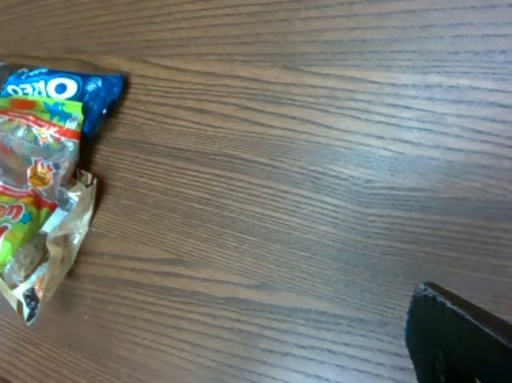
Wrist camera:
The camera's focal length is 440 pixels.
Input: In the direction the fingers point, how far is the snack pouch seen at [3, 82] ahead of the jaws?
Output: ~336mm
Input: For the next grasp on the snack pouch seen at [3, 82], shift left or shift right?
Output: Left
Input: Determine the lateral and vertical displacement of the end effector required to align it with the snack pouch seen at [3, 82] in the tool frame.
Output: Left 184mm, down 51mm
